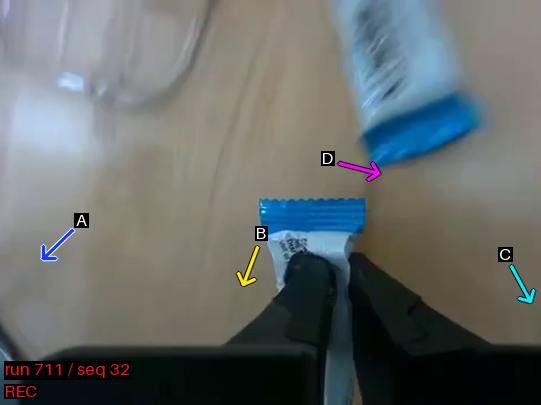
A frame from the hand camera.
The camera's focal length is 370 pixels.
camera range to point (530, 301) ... 10.3 cm
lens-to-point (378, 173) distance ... 12.0 cm
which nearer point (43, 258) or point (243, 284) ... point (243, 284)
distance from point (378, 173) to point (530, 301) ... 6.1 cm
